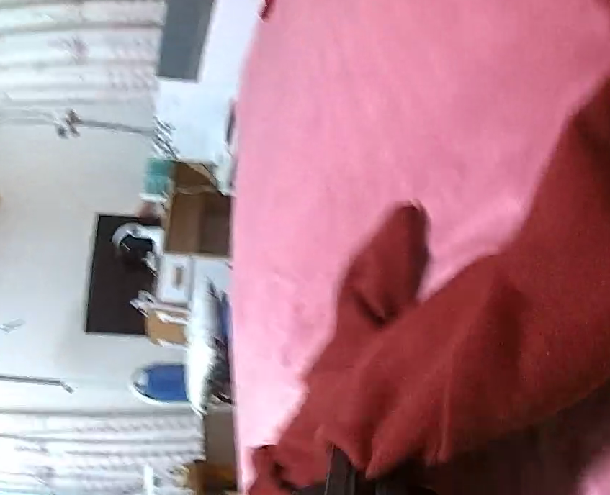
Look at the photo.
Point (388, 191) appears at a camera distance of 29.9 centimetres.
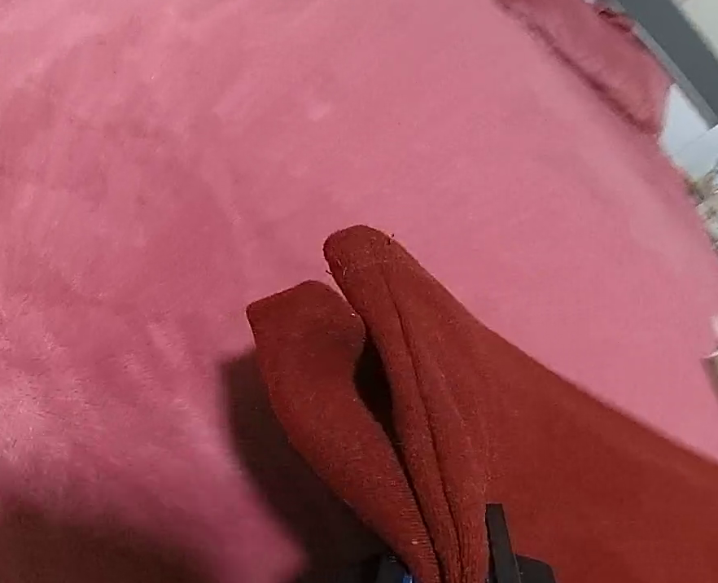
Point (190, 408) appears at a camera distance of 10.8 centimetres.
